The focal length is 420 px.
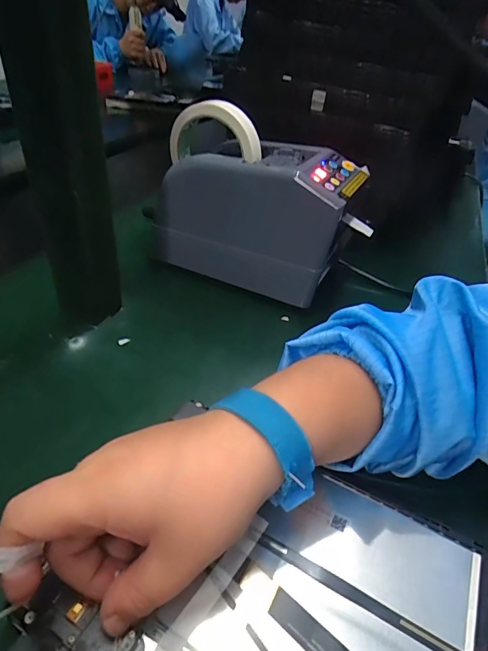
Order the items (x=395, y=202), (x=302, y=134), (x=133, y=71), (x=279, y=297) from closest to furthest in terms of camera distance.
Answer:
(x=279, y=297), (x=302, y=134), (x=395, y=202), (x=133, y=71)

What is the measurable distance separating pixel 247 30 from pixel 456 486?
499mm

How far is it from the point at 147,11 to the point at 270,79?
1409 mm

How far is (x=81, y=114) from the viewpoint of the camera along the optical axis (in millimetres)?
286

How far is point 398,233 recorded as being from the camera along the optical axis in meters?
0.993

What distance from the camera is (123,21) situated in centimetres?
157.9

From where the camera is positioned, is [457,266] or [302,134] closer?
[302,134]

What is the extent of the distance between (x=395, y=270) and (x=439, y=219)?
19.2cm

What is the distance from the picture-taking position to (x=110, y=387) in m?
0.333

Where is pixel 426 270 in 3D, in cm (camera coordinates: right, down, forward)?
(49.7, -15.1, 113.6)

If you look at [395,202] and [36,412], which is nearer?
[36,412]

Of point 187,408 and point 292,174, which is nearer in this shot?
point 187,408

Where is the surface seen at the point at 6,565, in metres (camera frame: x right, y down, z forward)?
(-0.094, 0.095, 0.165)

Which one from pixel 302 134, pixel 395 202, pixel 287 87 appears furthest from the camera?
pixel 395 202

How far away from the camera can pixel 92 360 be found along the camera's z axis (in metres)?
0.346

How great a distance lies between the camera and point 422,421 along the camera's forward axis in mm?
230

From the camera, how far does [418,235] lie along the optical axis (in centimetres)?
100.8

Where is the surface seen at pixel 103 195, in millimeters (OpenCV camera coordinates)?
(-109, -100, 323)

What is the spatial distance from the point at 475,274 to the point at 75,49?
1.222m

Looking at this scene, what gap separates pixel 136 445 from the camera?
180 millimetres

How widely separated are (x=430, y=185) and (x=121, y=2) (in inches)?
55.70

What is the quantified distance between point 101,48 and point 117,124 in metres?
0.566

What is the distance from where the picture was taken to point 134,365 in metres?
0.354
